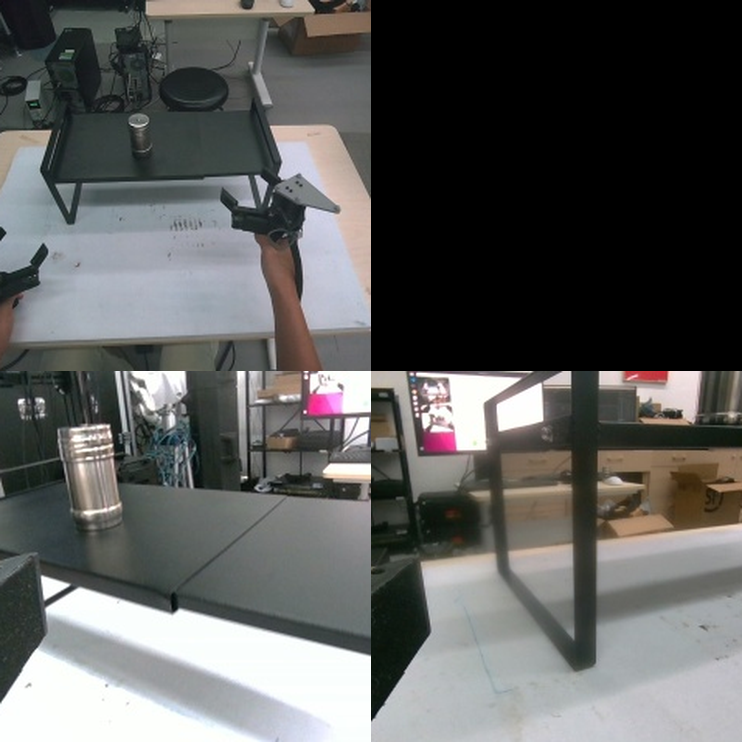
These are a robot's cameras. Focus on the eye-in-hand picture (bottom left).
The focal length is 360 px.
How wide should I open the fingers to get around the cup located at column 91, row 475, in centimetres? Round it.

4 centimetres.

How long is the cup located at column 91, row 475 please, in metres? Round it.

0.08 metres.

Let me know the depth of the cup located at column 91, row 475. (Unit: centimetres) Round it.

27 centimetres.

